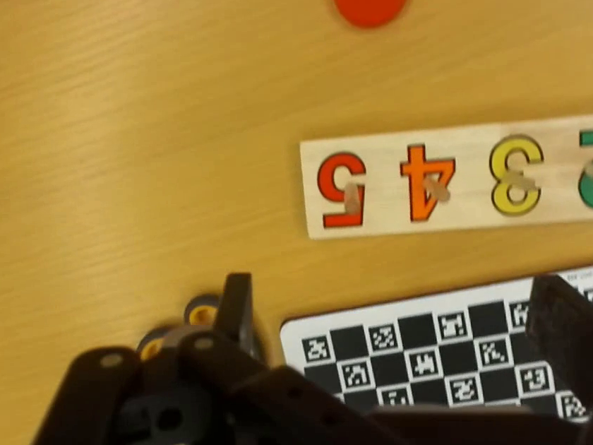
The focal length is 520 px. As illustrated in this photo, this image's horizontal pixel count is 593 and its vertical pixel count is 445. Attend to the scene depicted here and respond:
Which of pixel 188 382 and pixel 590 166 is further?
pixel 590 166

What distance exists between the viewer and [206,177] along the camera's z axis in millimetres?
297

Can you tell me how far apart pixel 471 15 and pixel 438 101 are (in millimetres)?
45

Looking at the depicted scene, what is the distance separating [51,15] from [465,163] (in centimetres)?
23.7

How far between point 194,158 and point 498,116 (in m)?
0.168

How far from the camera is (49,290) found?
32.4 centimetres

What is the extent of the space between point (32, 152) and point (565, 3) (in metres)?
0.300

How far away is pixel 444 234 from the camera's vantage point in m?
0.293

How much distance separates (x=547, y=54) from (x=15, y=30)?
0.285 m

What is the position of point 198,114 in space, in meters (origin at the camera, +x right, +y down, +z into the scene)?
(-0.055, -0.061, 0.289)

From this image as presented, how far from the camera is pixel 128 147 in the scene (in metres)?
0.297

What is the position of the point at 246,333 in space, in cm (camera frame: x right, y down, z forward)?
(-1.3, 2.9, 13.4)

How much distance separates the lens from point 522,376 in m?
0.298

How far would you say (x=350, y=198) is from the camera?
281 millimetres

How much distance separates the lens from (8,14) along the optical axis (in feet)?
0.932

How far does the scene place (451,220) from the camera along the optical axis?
27.9 centimetres

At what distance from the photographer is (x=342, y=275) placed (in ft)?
0.998

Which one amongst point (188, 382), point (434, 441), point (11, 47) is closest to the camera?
point (434, 441)

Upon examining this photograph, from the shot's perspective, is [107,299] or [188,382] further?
[107,299]

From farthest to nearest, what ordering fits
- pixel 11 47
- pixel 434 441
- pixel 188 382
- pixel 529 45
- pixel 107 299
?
pixel 107 299
pixel 11 47
pixel 529 45
pixel 188 382
pixel 434 441

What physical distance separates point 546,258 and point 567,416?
9.4cm

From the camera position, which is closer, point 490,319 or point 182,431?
point 182,431

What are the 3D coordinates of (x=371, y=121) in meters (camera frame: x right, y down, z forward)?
(0.041, -0.055, 0.282)
